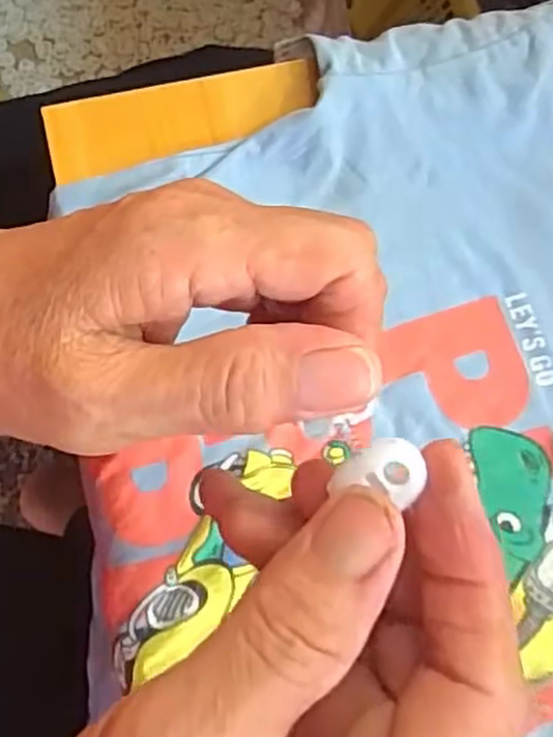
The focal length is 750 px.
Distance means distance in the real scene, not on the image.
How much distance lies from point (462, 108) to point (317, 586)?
0.216 m

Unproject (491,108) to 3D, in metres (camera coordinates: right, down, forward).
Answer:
(0.090, -0.110, 0.310)

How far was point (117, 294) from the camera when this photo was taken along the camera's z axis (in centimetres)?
16.6

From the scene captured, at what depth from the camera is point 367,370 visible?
0.172 meters

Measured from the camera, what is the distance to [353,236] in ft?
0.562

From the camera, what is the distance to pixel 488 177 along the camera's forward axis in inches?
12.28

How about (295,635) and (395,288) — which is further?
(395,288)

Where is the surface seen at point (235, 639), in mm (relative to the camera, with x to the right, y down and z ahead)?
(-10, 51, 168)

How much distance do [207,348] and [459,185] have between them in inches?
7.10

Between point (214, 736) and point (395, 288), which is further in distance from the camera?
point (395, 288)

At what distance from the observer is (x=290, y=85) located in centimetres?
30.3

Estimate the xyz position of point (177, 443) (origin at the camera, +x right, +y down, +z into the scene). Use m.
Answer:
(-0.037, 0.024, 0.281)

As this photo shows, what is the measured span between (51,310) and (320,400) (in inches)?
2.51

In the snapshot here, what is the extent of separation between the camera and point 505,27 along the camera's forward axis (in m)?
0.312

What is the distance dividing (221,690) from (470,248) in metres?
0.204

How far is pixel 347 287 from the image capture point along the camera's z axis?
172mm

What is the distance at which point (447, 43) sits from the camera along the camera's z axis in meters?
0.307

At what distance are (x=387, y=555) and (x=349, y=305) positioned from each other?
5.2 centimetres

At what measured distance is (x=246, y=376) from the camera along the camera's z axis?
167 millimetres

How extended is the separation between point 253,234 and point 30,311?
0.055 m
